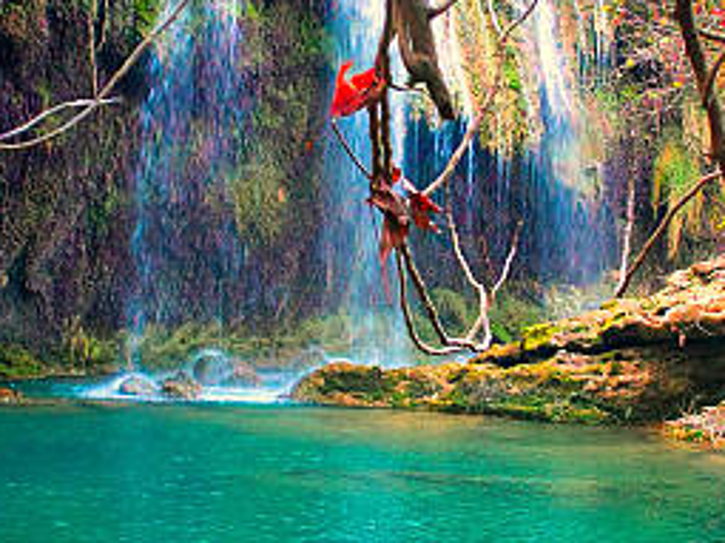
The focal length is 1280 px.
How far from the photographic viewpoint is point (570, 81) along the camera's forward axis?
1928 centimetres

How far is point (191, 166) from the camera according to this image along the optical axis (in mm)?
18404

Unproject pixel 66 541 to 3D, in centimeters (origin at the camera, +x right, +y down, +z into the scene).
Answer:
(-181, 167, 814)

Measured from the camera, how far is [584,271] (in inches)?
796

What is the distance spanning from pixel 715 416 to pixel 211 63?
8.80 metres

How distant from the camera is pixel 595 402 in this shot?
44.6 ft

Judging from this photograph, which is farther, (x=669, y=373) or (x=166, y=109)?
(x=166, y=109)

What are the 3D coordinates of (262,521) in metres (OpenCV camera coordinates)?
(-0.66, 1.68, 8.72)

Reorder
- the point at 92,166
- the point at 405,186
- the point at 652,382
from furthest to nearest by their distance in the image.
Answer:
the point at 92,166, the point at 652,382, the point at 405,186

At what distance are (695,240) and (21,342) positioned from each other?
10511 mm

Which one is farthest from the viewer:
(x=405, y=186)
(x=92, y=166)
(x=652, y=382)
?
(x=92, y=166)

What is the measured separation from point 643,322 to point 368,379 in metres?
3.51

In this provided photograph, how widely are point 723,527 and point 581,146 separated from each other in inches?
460

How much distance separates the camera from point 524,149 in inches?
740

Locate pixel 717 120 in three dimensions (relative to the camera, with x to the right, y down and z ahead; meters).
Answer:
(0.59, -0.25, 2.07)

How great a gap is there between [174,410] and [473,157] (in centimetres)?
679

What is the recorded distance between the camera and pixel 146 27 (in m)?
16.9

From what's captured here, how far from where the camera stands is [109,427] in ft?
42.4

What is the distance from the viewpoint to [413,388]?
14.8m

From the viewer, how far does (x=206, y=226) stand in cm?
1884

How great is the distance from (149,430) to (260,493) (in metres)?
3.39

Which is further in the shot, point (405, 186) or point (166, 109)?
point (166, 109)

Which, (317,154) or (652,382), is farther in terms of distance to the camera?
(317,154)
